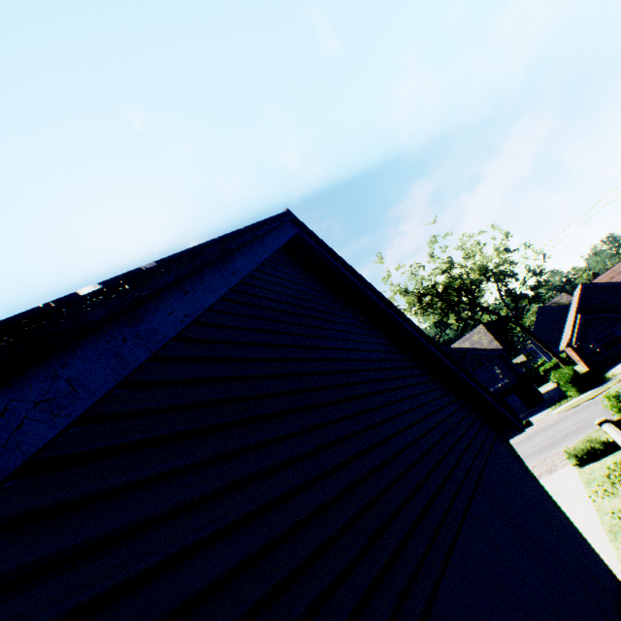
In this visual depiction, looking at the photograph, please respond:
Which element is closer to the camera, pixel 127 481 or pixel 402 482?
pixel 127 481

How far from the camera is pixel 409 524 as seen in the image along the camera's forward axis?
95.0 inches

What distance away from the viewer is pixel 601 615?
3.87 m

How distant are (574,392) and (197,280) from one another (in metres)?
33.8

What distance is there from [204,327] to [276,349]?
71 cm

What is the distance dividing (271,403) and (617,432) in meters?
15.2

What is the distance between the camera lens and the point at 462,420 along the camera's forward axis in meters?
5.45

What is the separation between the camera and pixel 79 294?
44.4 inches

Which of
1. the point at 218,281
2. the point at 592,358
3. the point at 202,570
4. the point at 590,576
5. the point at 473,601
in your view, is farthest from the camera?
the point at 592,358

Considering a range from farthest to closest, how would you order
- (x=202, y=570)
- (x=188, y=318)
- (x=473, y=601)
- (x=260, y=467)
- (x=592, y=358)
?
(x=592, y=358) > (x=473, y=601) > (x=260, y=467) > (x=188, y=318) > (x=202, y=570)

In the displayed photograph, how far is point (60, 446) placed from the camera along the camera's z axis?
1.21m

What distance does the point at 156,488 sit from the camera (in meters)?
1.34

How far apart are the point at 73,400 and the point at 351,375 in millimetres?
2845

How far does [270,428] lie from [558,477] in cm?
1668

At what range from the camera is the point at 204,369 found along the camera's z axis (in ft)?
6.57

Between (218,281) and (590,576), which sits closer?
(218,281)

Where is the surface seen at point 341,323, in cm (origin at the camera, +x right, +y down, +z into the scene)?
(44, 19, 443)

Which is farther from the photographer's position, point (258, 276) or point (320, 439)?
point (258, 276)

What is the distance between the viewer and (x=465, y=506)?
328cm

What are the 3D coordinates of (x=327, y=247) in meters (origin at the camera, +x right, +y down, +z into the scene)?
(0.27, -0.99, 4.89)

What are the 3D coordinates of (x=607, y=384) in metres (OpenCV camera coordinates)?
(22.24, 5.55, 23.22)

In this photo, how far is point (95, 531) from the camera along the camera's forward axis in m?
1.11

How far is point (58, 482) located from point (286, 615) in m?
1.11
